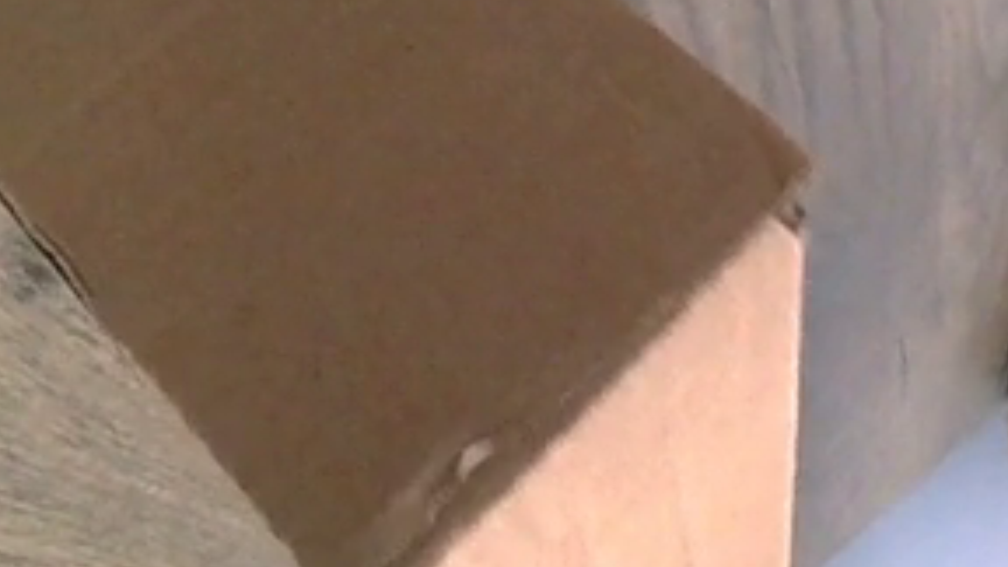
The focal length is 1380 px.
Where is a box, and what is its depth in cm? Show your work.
Position in the image: (439, 243)
Endpoints: (197, 432), (676, 51)
Size in pixels = √((676 - 197)² + (432 - 51)²) = 612 px
True size ≈ 4.9 cm
Distance = focal length × true size / size in pixels = 1380 × 4.9 / 612 = 11.0 cm
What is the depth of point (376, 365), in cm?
10.6
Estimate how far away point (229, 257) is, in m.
0.112
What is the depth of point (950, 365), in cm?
58.1
